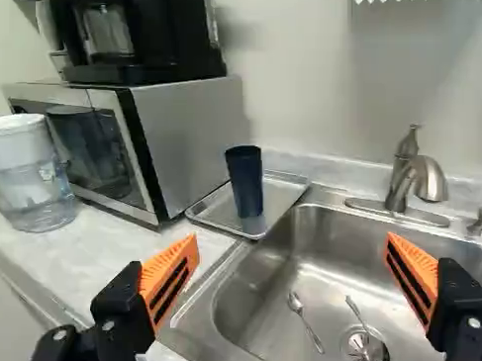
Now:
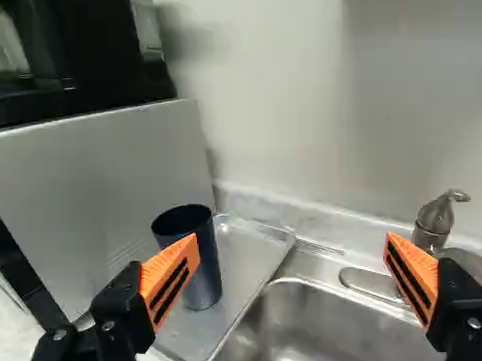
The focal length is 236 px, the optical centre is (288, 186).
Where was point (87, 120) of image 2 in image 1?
[186, 84]
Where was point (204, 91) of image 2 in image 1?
[243, 72]
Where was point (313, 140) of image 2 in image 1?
[325, 107]
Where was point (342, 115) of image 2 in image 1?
[347, 87]
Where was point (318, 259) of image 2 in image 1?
[328, 193]
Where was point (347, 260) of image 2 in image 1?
[349, 194]
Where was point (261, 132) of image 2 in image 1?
[286, 102]
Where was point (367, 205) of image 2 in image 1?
[364, 154]
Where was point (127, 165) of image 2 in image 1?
[203, 118]
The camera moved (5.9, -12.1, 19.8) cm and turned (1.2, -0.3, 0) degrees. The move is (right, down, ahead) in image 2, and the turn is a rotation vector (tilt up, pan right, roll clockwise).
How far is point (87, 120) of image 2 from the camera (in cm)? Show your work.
Same point in image 1: (186, 84)
Lens distortion: small
With the camera's turn undone = (186, 84) rotated by (-1.2, 0.3, 0) degrees = (188, 90)
Shift in x = 188 − 87 = 101 px
Pixels from centre = 188 − 288 = -100 px
Depth = (focal length × move right − pixels from centre × move ahead) / shift = (236 × 5.9 − (-100) × 19.8) / 101 = (1392.4 − (-1980)) / 101 = 3372.4 / 101 = 33.4 cm
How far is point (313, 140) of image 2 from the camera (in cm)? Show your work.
Same point in image 1: (325, 107)
Lens distortion: small
With the camera's turn undone = (325, 107) rotated by (-1.2, 0.3, 0) degrees = (326, 112)
Shift in y = 112 − 140 = -28 px
Pixels from centre = 112 − 186 = -74 px
Depth = (focal length × move down − pixels from centre × move ahead) / shift = (236 × (-12.1) − (-74) × 19.8) / (-28) = (-2855.6 − (-1465.2)) / (-28) = -1390.4 / (-28) = 49.7 cm
